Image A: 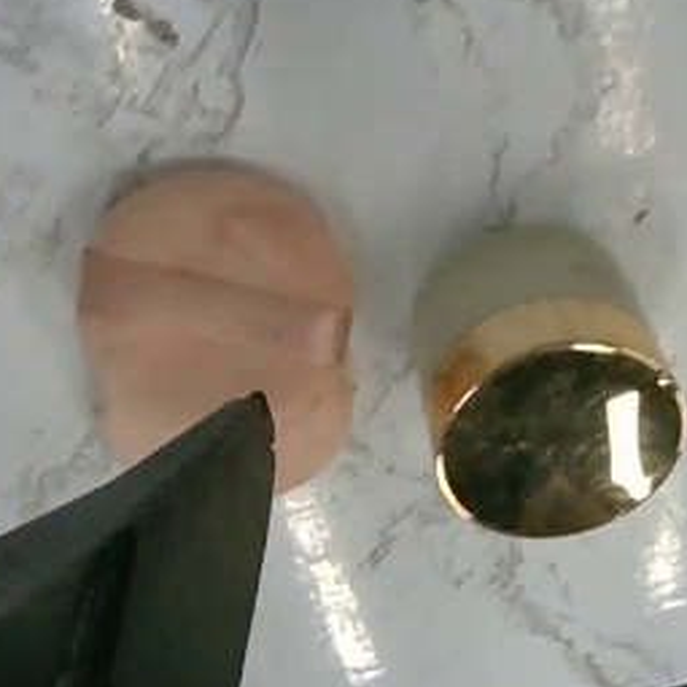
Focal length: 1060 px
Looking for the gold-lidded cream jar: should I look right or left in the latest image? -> right
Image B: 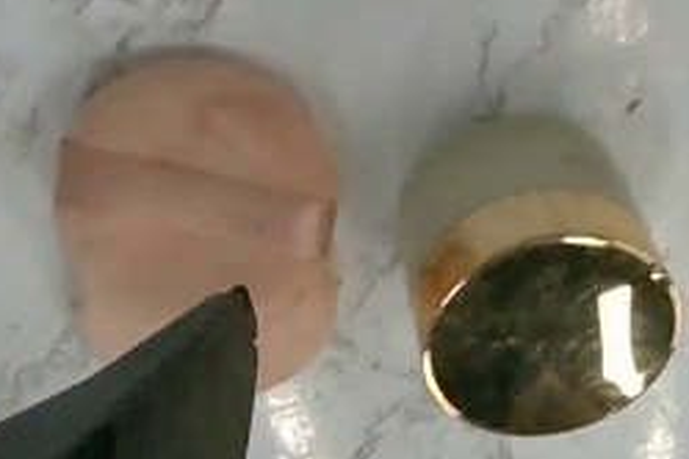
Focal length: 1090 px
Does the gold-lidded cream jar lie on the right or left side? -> right
